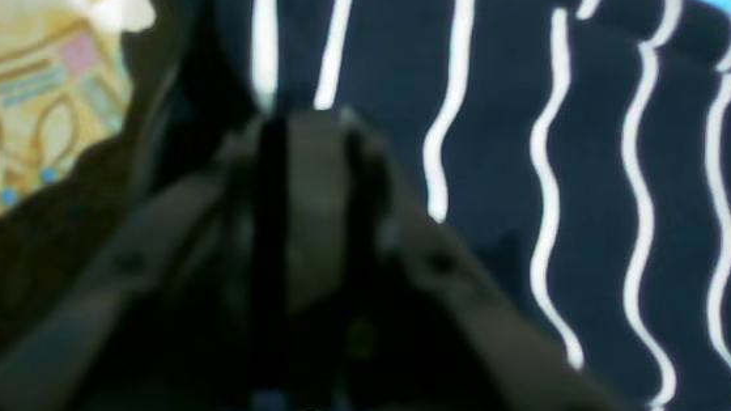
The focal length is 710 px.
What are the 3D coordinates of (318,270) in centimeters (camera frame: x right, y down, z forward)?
(-0.6, 0.9, 9.4)

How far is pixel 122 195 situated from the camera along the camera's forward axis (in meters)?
0.144

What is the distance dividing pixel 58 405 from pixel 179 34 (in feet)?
0.319

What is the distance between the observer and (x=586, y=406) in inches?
2.71

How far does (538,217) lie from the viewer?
0.575 ft

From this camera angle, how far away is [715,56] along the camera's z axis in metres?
0.192

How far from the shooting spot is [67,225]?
5.57 inches

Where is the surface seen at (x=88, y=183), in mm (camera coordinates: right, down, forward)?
(-57, -4, 142)

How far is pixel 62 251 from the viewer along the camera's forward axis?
0.142 m

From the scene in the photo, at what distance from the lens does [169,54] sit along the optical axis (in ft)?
0.471

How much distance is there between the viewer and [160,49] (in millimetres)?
143

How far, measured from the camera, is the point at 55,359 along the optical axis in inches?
2.73

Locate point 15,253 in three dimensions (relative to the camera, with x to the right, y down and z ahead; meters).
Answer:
(-0.071, 0.010, 0.138)
